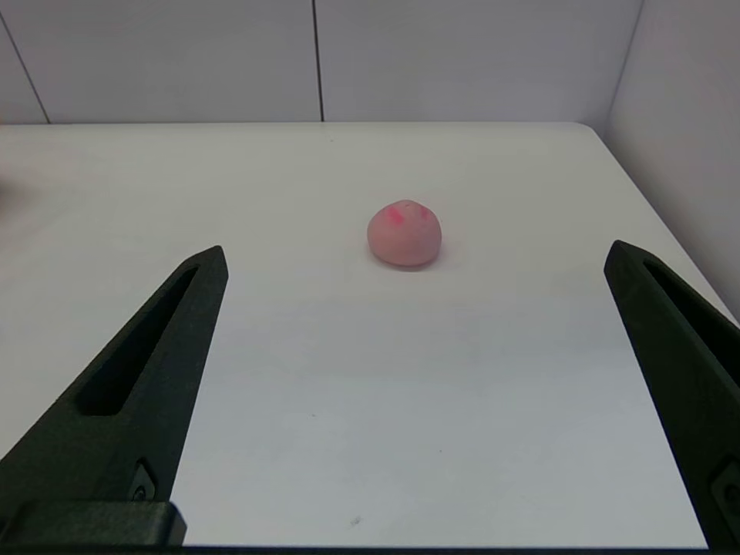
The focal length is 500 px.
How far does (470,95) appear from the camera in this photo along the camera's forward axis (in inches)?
25.30

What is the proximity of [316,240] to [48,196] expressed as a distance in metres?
0.305

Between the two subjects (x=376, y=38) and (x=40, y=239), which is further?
(x=376, y=38)

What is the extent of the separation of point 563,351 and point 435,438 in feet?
0.386

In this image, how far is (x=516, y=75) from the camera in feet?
2.051

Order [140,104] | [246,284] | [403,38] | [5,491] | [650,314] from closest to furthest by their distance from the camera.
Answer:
[5,491], [650,314], [246,284], [403,38], [140,104]

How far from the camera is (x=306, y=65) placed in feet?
2.041

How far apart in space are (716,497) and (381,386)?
0.251 metres

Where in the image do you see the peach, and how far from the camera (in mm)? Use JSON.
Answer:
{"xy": [405, 233], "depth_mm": 400}

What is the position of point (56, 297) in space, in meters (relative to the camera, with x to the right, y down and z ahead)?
(-0.252, 0.016, 0.397)

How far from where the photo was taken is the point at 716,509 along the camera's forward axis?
8.1 cm

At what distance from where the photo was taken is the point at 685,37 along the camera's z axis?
1.568 feet

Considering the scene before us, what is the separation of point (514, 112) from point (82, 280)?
1.780 ft

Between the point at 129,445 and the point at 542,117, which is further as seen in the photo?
the point at 542,117

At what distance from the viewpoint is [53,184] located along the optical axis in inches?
21.49

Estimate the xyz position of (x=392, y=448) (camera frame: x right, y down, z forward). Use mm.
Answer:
(13, 100, 290)

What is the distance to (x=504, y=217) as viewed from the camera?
482 millimetres

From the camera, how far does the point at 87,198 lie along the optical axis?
52.0 centimetres
